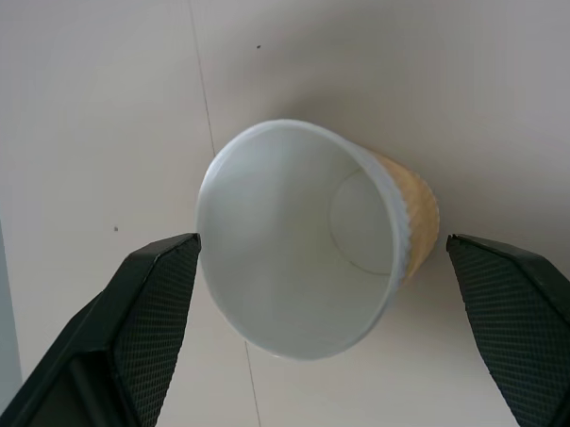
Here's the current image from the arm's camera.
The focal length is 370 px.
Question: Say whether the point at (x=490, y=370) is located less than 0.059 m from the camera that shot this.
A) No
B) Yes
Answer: A

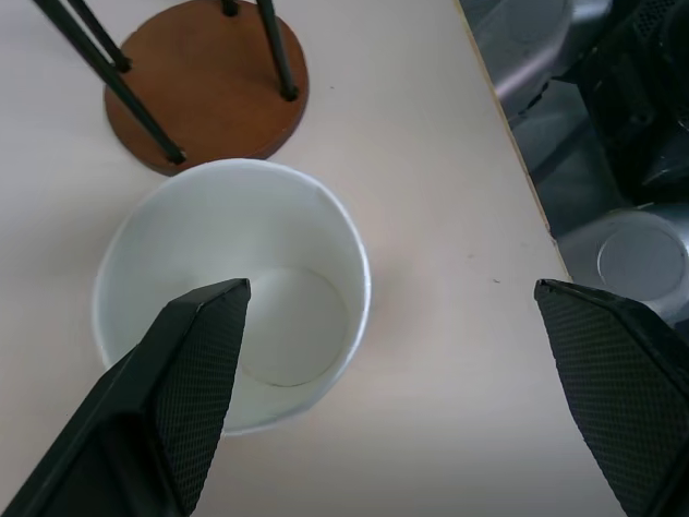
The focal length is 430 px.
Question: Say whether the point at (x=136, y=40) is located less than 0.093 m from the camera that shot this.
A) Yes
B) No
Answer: B

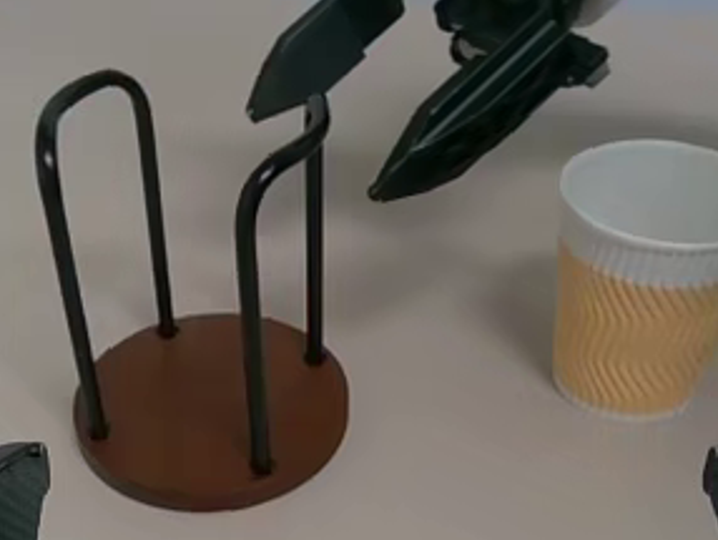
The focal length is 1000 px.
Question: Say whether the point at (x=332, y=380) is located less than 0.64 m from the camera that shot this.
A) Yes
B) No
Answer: A

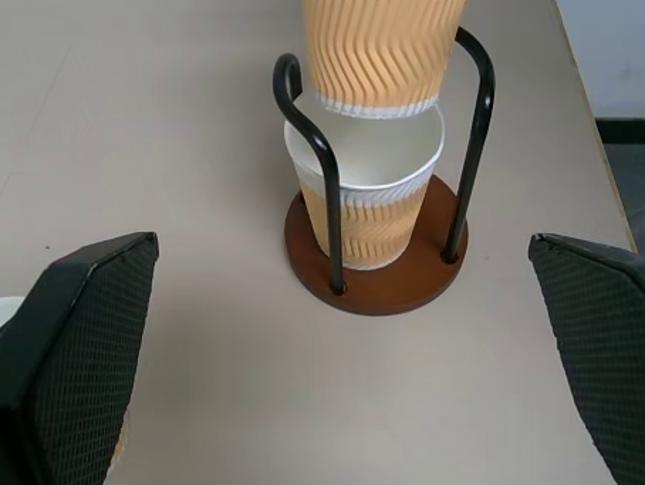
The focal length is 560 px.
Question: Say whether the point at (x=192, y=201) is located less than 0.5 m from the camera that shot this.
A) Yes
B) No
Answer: A

